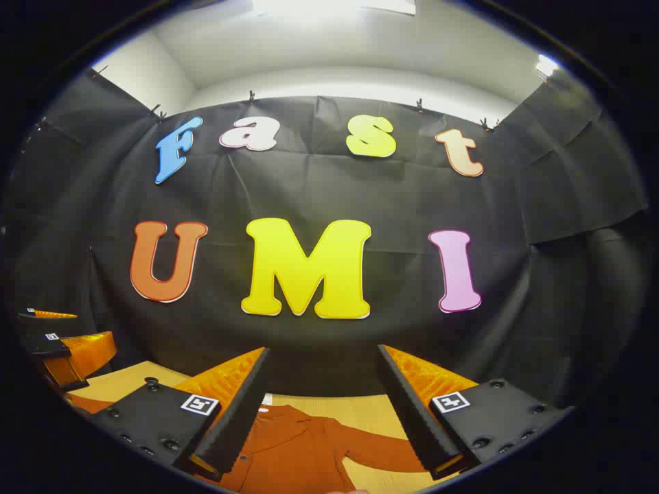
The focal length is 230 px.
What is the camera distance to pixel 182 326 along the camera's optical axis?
0.534m

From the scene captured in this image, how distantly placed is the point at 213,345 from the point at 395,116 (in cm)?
127.2

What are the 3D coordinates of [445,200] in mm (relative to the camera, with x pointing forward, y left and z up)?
(712, -428, 195)

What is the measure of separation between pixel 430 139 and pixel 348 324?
92.1 centimetres

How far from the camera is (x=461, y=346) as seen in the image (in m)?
0.580

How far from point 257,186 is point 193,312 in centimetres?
49.8

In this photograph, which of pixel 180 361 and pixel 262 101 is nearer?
pixel 180 361

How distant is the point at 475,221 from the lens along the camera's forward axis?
0.686m

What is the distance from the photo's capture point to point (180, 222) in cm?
61.4

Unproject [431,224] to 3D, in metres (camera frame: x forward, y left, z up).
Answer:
(0.675, -0.341, 0.089)

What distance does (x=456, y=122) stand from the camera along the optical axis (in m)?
0.846

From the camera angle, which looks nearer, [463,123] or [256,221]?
[256,221]

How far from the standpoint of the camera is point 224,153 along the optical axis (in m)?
0.704

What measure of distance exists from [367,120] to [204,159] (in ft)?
2.314

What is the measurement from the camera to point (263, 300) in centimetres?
57.0

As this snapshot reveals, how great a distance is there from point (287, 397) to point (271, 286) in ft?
1.473

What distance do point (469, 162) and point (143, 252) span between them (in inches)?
53.77

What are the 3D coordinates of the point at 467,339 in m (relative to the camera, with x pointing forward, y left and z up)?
(0.581, -0.476, -0.354)

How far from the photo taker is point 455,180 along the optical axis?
0.743 meters

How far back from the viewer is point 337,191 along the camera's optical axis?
68.9 centimetres
